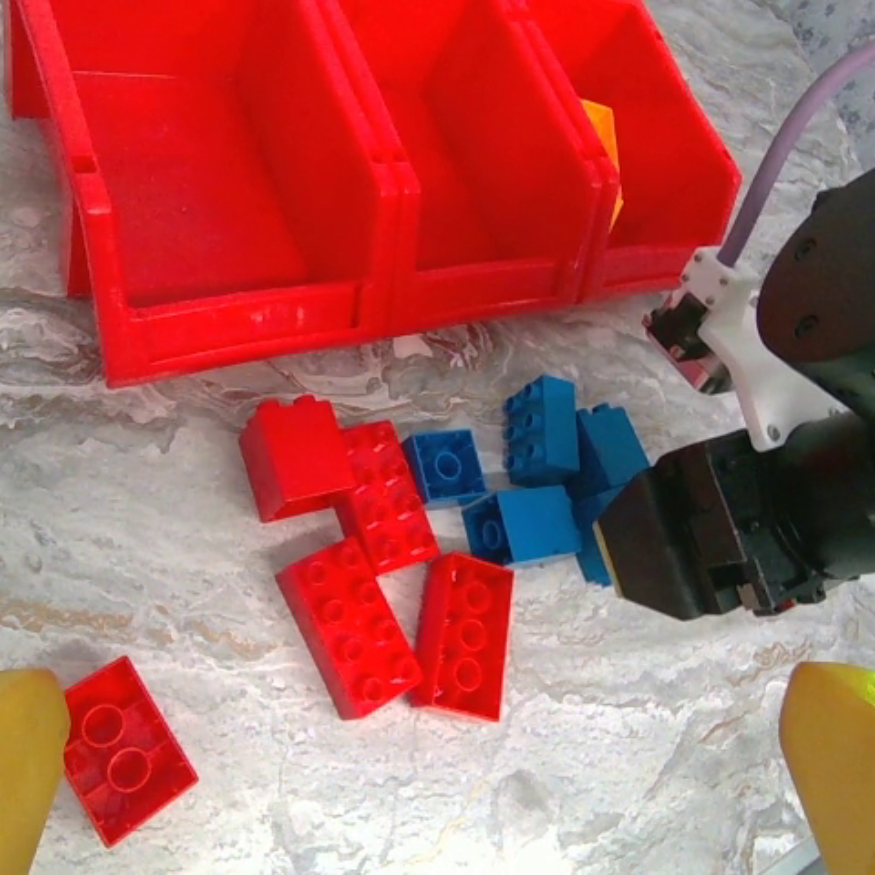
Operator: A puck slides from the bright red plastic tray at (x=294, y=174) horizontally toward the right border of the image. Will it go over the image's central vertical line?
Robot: yes
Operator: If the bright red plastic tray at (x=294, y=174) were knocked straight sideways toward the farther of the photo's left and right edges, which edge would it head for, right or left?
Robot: right
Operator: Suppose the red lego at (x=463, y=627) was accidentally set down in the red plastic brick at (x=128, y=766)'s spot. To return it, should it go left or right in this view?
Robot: right
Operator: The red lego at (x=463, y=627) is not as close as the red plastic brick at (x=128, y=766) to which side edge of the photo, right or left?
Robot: left
